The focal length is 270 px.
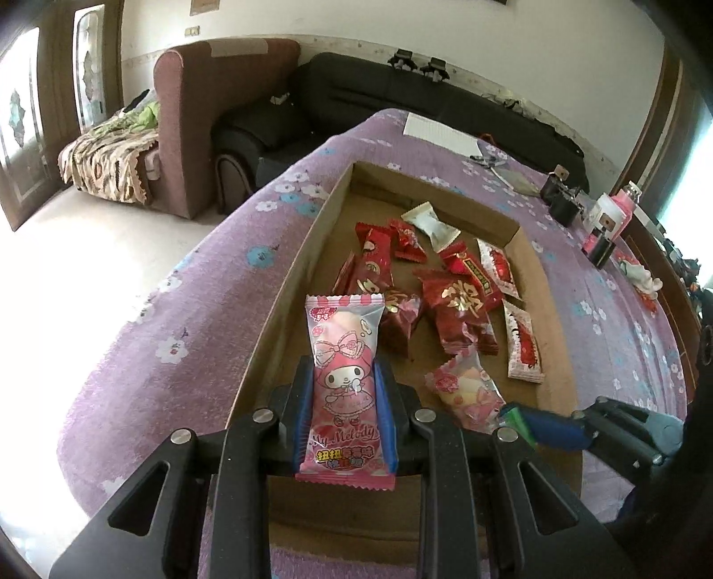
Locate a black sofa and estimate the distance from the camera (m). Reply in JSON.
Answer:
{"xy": [401, 103], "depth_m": 1.183}

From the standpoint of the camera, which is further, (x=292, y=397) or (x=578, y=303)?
(x=578, y=303)

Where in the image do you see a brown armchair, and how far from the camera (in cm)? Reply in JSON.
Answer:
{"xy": [214, 116], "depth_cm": 96.1}

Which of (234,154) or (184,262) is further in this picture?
(234,154)

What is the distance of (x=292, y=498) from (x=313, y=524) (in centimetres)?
1.8

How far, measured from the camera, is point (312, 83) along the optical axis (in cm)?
120.7

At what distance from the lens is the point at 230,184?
121.0 centimetres

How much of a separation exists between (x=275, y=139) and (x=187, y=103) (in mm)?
444

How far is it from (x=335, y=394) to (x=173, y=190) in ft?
4.67

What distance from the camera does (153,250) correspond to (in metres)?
1.07

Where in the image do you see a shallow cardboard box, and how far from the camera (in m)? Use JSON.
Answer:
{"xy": [285, 307], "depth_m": 0.146}

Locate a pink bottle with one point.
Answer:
(625, 205)

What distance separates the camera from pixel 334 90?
120.7 cm

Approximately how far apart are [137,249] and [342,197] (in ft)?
4.26

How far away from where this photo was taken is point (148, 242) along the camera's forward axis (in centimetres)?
109.8

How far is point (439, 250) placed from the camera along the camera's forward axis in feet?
0.78

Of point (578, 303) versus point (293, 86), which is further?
point (293, 86)

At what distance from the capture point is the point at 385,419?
0.08 m

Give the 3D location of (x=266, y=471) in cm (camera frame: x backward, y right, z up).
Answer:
(-6.3, -2.2, -5.0)

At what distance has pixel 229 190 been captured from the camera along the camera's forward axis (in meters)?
1.23

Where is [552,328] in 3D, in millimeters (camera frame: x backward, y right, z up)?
(-177, 173, -29)
